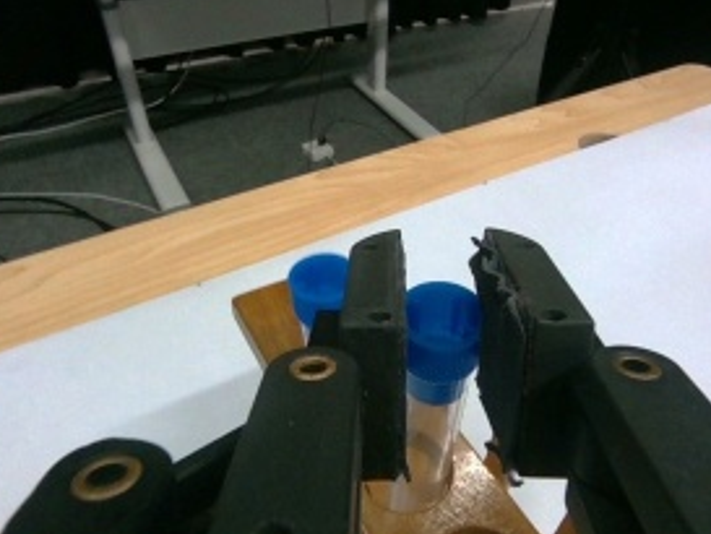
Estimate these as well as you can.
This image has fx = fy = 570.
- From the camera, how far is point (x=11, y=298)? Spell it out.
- Thirty-three centimetres
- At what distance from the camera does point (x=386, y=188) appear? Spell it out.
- Forty-one centimetres
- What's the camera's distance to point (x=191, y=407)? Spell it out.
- Twenty-five centimetres
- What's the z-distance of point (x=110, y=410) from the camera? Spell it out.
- Twenty-five centimetres
